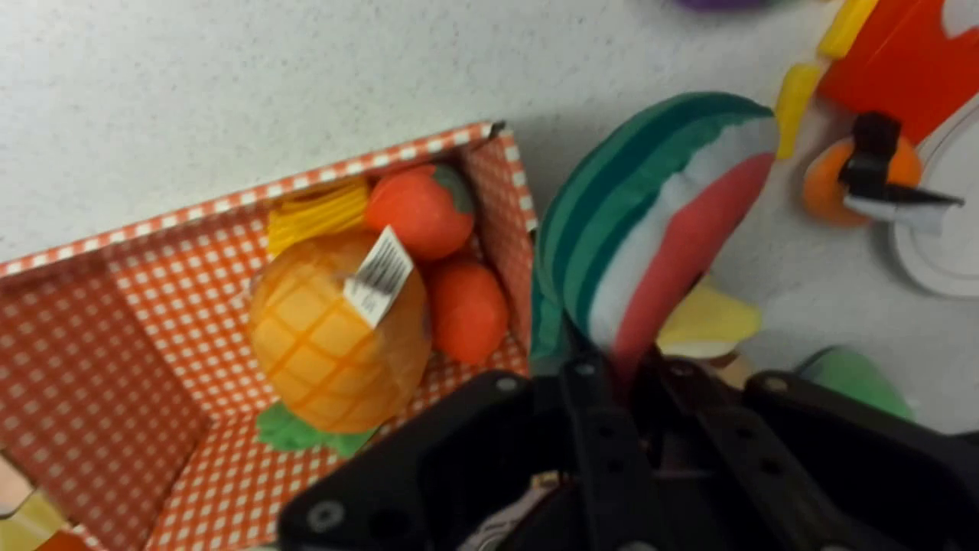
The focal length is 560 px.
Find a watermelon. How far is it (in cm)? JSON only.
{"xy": [650, 222], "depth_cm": 12.7}
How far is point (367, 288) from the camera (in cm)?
22.8
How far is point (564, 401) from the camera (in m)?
0.11
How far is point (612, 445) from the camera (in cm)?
9.4
